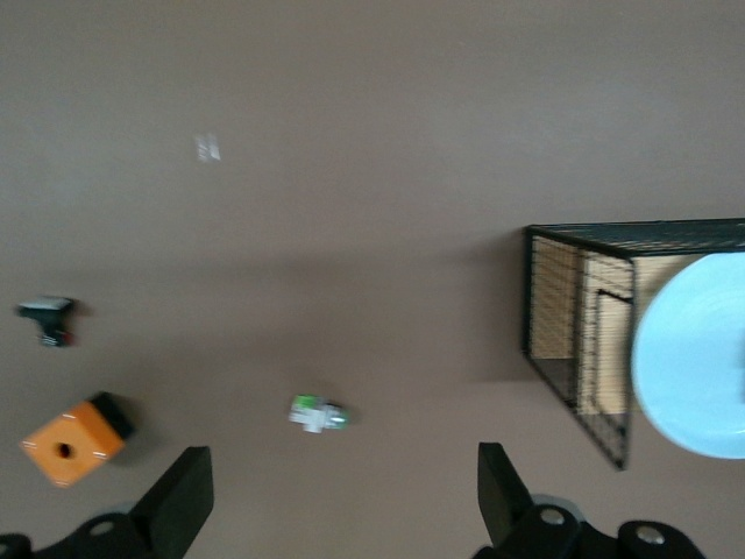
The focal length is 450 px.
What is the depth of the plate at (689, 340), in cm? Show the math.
True size ≈ 15.4 cm
Edge pixels: (688, 267), (688, 448)
Size in pixels = 448 - 267 = 181 px
Depth = focal length * true size / size in pixels = 450 * 15.4 / 181 = 38.3 cm
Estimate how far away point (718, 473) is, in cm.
57.1
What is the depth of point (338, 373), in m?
0.566
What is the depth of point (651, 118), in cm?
48.9
